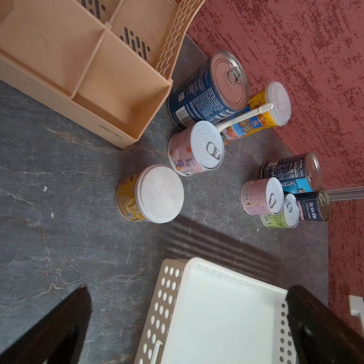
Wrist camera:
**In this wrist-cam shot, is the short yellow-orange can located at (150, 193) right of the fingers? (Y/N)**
N

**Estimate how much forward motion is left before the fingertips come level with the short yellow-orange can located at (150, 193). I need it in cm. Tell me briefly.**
Around 14.0 centimetres forward.

